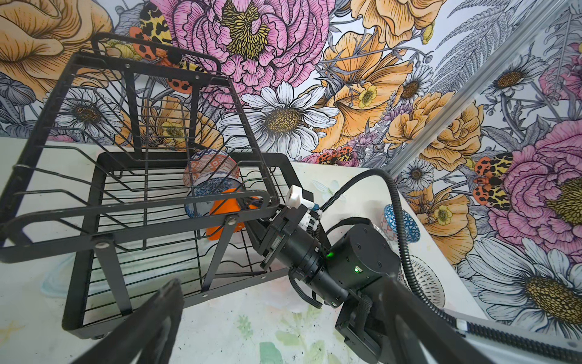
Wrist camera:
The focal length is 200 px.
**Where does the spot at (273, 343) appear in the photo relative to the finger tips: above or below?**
The spot at (273, 343) appears below the finger tips in the photo.

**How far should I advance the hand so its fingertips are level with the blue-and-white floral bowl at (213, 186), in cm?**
Approximately 27.0 centimeters.

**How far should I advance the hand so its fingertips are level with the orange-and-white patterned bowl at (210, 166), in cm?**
Approximately 30.4 centimeters.

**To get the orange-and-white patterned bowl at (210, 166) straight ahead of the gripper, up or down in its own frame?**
Move down.

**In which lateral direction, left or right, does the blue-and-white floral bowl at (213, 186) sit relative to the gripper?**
Easy: left.

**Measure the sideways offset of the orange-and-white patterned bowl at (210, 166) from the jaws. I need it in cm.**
It comes to 14.6 centimeters left.

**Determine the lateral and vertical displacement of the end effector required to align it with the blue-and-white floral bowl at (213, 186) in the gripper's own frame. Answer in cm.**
Shift 13.2 centimeters left and 9.9 centimeters down.

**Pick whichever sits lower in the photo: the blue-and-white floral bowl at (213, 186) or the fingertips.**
The fingertips are lower in the photo.

